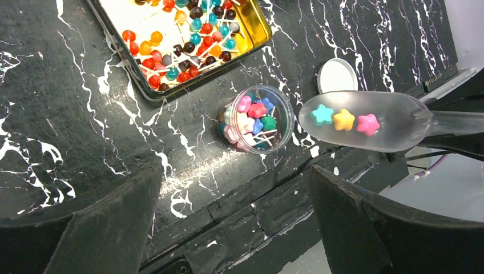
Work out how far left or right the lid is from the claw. 17.3 centimetres right
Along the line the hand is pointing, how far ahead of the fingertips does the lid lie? 27.2 centimetres
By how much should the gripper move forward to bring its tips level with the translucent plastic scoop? 7.4 centimetres
